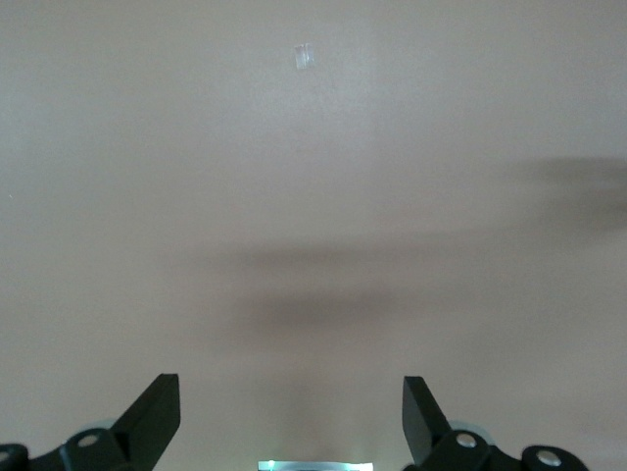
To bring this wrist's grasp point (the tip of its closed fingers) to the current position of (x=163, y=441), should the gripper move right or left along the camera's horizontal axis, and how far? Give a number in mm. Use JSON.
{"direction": "left", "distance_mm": 44}

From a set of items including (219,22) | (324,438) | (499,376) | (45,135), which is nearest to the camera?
(219,22)

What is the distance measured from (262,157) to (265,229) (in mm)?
103

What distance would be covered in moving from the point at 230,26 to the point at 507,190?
0.440m

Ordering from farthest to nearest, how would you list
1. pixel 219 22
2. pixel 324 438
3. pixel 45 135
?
pixel 324 438 → pixel 45 135 → pixel 219 22

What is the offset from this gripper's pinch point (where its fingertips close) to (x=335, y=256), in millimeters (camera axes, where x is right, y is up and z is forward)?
(38, 37, 401)

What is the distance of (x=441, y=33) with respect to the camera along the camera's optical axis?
1.610 ft

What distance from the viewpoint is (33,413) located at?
0.648 metres

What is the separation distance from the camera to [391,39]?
494 millimetres

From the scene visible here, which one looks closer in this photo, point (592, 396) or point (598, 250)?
point (598, 250)

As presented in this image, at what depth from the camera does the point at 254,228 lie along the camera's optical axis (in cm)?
55.9

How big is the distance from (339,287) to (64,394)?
1.650 feet

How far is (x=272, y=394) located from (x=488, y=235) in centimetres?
42.1

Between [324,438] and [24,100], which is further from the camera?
[324,438]

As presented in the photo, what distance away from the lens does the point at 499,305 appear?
57.4 cm

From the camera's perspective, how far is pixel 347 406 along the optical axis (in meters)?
0.624

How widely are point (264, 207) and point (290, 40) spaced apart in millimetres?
226

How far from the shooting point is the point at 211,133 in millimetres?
530

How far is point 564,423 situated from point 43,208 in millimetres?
888

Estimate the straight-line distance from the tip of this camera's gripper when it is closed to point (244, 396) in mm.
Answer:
514

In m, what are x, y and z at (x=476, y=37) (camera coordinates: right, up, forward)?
(0.209, 0.263, 0.491)

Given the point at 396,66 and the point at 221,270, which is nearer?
the point at 396,66

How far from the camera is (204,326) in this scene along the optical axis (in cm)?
59.9

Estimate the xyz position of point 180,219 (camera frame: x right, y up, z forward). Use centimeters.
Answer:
(-20.1, 3.0, 56.0)

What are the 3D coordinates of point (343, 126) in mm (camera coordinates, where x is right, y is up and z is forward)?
(37, 156, 522)

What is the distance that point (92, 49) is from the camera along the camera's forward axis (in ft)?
1.670

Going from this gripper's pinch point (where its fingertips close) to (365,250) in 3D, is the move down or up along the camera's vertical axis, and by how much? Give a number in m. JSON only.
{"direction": "up", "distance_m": 0.046}
